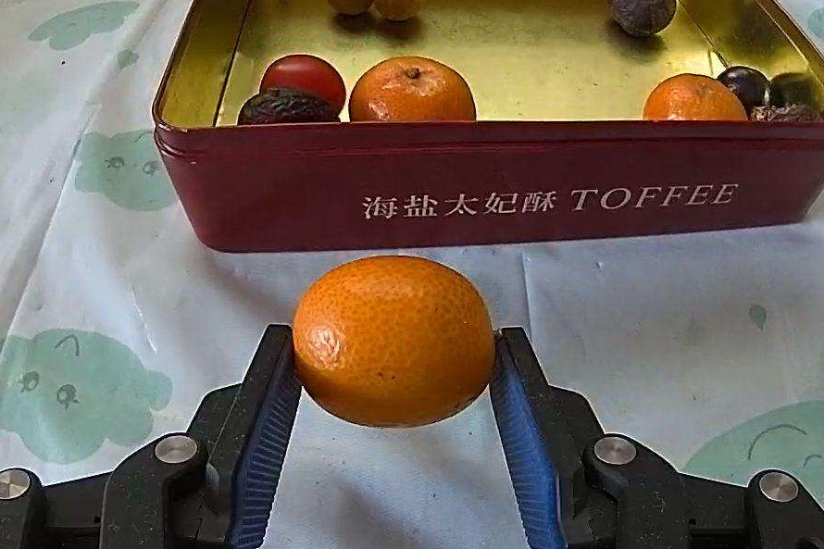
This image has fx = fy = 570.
Q: From the camera's view, does putting your hand on the left side of the red tomato-like fruit at (x=309, y=73) and pushing move the red tomato-like fruit at (x=309, y=73) toward the dark wrinkled ball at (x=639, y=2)?
A: yes
Q: To tow the dark wrinkled ball closer to the centre of the photo, which side of it should the rope be tied to, left or right?
A: left
Q: If the photo were flipped upside down, which of the mandarin at (x=392, y=336) or the dark wrinkled ball would end up nearer the top edge?
A: the mandarin
